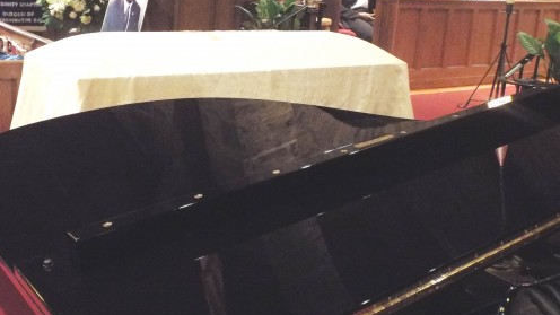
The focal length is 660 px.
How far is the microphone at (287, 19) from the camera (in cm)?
469.1
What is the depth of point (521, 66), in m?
4.645
